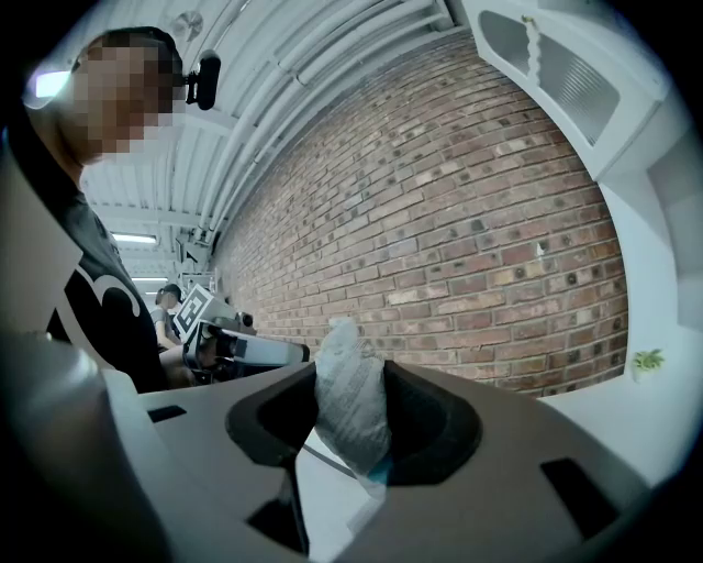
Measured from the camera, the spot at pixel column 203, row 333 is 16.2 centimetres away.
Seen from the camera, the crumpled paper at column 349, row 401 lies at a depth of 7.9 centimetres.
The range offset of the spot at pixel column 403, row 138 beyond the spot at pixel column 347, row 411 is 50.6 centimetres.
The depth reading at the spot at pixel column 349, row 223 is 76.1 centimetres.
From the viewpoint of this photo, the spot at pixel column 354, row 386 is 8.3 centimetres away.
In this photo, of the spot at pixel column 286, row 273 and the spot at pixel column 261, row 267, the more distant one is the spot at pixel column 261, row 267.
